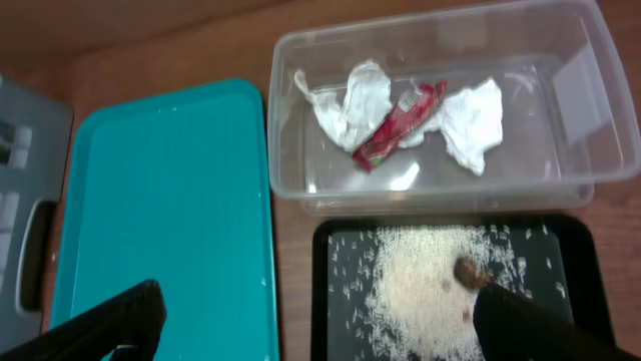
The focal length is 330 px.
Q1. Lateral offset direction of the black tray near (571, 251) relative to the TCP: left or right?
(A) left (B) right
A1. (B) right

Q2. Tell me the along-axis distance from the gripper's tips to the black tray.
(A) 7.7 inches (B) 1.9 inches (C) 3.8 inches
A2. (A) 7.7 inches

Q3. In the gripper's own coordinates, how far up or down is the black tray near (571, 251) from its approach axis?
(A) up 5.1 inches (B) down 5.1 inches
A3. (B) down 5.1 inches

